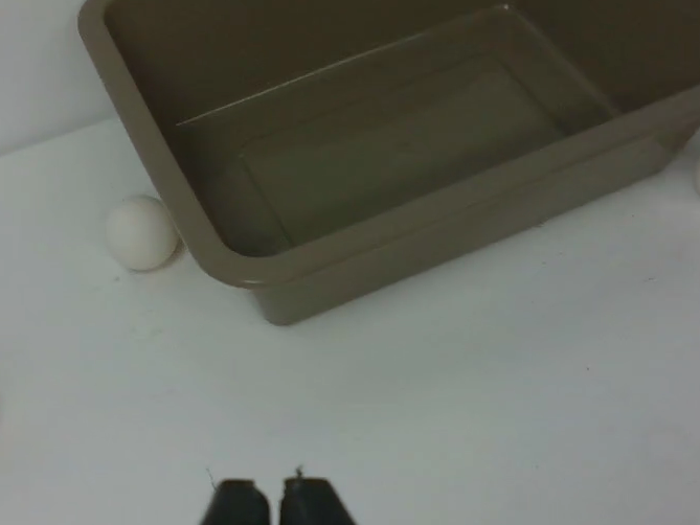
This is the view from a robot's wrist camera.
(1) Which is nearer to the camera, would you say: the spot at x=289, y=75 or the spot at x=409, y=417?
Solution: The spot at x=409, y=417.
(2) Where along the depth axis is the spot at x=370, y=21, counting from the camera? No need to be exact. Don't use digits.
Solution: Fifty-eight centimetres.
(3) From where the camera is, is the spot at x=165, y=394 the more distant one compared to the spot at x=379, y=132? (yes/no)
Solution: No.
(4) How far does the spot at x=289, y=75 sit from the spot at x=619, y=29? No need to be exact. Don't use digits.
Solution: Nineteen centimetres.
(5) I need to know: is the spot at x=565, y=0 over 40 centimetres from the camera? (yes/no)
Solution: Yes.
